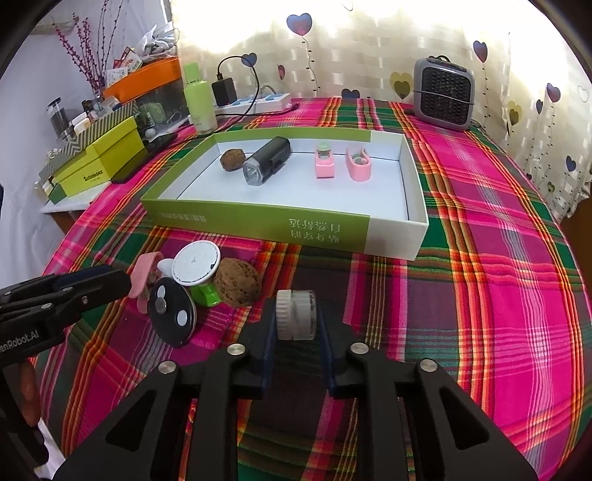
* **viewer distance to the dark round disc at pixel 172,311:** 124 mm
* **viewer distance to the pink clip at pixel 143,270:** 143 mm
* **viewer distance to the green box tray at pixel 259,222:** 158 mm
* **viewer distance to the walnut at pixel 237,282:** 121 mm
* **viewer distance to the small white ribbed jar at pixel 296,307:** 110 mm
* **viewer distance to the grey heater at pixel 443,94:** 264 mm
